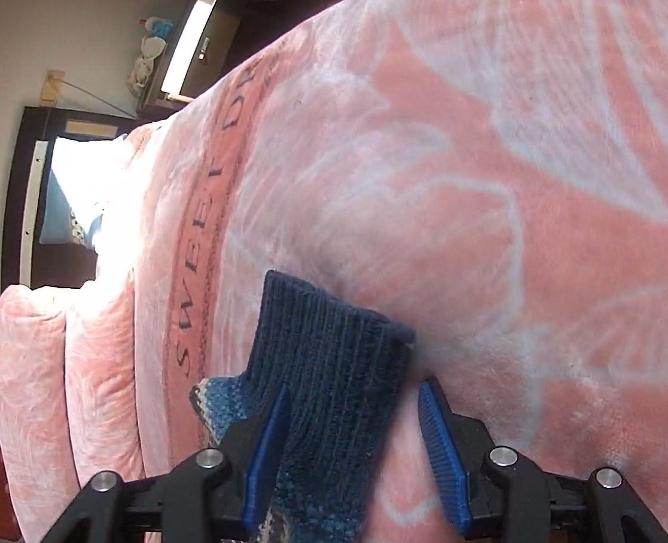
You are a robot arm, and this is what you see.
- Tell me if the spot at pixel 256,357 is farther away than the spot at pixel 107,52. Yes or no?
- no
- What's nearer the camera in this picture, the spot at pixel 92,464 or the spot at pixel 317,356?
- The spot at pixel 317,356, I think.
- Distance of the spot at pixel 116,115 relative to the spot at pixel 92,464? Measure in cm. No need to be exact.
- Looks like 144 centimetres.
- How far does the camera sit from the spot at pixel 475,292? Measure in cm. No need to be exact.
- It's 10 centimetres away.
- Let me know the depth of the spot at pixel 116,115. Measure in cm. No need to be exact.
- 135 centimetres.
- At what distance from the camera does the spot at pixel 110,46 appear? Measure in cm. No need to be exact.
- Estimated at 122 centimetres.
